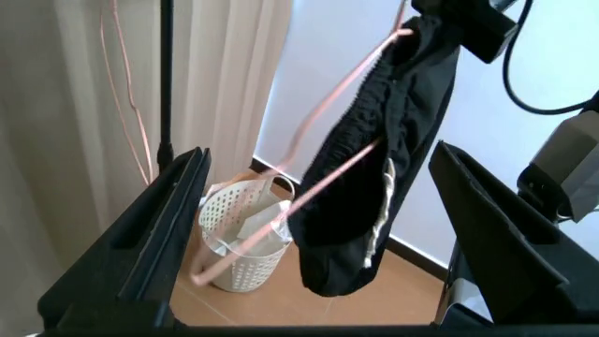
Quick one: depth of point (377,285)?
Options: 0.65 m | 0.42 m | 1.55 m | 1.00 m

1.55 m

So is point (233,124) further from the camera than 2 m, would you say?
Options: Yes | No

No

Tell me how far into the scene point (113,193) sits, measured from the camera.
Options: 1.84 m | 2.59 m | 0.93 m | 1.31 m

0.93 m

